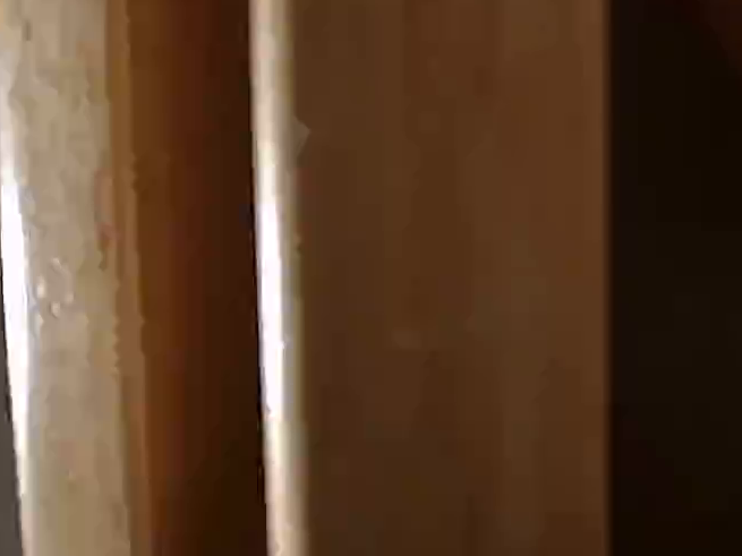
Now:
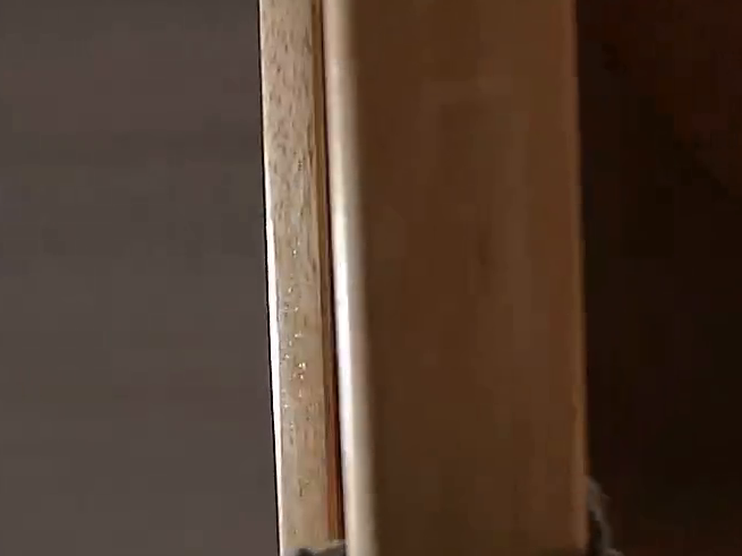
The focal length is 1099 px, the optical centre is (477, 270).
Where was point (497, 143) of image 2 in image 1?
moved
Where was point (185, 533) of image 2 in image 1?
hidden
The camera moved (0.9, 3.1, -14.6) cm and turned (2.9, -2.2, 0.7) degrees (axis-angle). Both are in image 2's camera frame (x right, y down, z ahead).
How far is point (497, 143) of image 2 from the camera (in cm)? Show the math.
In image 1: it moved, so can't triangulate
Depth ≈ 10.9 cm
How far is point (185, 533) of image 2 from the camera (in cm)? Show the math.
In image 1: hidden, so can't triangulate
Depth ≈ 114.0 cm
